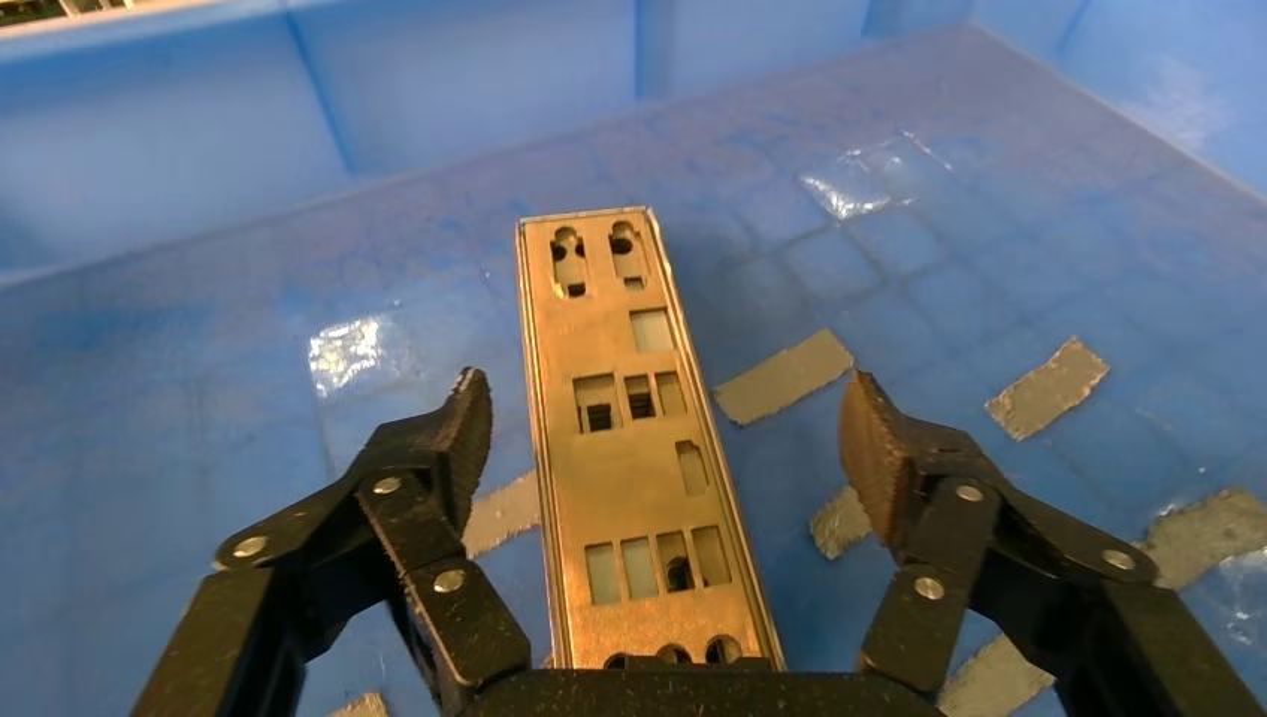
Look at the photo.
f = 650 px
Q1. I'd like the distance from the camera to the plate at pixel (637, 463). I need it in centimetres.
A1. 15.9 centimetres

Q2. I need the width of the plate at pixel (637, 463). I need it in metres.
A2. 0.046 metres

